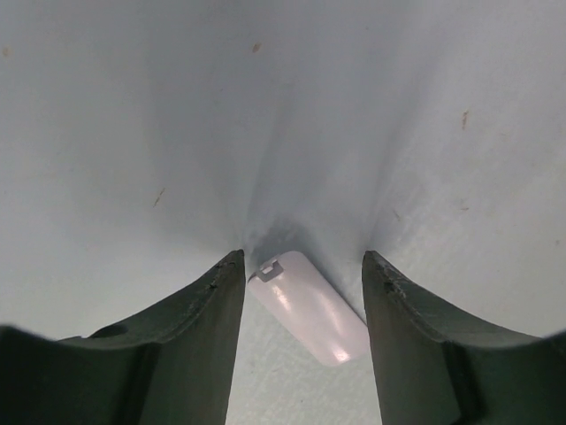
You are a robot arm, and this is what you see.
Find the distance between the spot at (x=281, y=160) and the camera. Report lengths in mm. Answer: 139
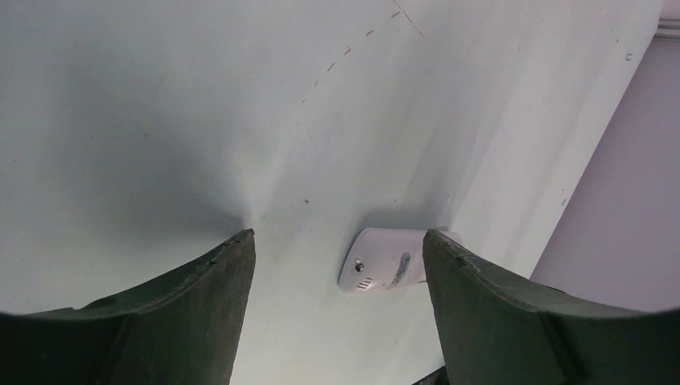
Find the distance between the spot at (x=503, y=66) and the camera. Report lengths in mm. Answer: 268
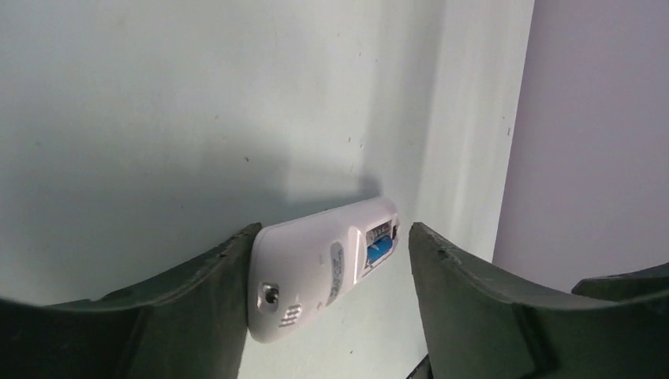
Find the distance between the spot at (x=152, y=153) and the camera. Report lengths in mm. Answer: 111
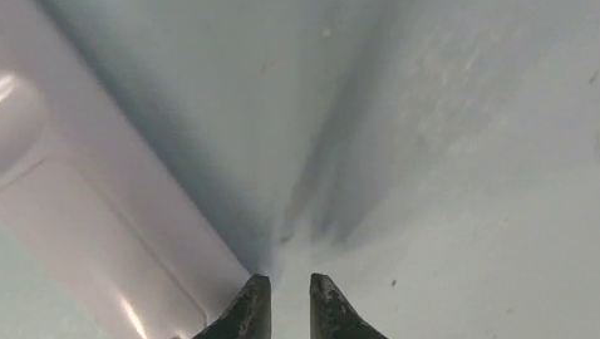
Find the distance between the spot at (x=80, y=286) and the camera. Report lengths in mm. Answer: 133
